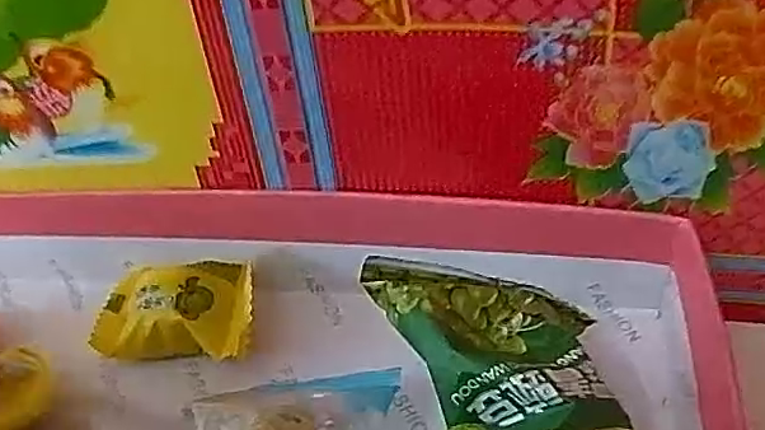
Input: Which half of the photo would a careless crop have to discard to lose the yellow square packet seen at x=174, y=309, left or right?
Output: Left
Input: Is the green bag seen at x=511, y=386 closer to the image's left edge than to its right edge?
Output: No
